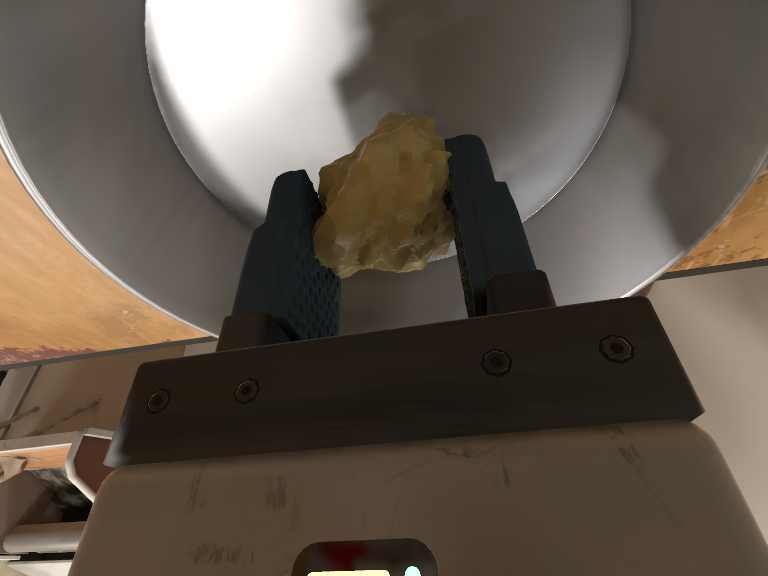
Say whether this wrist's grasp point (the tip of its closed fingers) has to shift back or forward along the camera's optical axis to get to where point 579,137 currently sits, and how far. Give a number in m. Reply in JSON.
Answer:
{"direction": "forward", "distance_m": 0.025}

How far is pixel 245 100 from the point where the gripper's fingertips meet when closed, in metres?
0.063

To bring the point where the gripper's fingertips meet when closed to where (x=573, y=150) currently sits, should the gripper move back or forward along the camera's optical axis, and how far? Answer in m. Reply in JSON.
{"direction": "forward", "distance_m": 0.030}

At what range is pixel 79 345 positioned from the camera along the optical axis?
289 millimetres

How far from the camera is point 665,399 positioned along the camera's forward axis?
0.177 ft

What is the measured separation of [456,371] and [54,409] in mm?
1548

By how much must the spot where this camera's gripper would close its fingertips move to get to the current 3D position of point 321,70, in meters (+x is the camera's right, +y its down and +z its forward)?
(-0.022, -0.044, 0.002)

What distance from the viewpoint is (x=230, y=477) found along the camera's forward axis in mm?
61

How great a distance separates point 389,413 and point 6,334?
13.35 inches

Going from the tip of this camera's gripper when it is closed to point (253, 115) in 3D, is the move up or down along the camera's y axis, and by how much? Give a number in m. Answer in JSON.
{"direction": "up", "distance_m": 0.034}

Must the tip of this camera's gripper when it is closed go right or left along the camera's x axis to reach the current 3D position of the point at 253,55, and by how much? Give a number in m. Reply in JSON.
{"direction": "left", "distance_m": 0.043}

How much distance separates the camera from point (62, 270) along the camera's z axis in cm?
21.7

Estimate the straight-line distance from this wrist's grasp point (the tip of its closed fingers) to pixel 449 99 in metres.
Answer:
0.046

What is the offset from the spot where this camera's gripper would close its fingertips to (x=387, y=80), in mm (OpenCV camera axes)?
(0, -42, 5)

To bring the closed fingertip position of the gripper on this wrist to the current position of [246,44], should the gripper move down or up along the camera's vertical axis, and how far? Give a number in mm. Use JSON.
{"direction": "up", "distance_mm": 48}

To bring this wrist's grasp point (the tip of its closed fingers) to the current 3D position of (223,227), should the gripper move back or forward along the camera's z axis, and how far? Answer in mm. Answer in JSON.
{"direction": "forward", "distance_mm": 48}

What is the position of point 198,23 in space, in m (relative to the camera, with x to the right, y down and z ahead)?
(-0.056, -0.080, 0.118)

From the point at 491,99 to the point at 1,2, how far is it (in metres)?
0.129

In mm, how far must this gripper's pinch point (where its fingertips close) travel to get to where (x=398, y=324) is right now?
89

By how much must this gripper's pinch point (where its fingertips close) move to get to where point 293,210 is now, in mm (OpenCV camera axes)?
(-25, 7, -22)
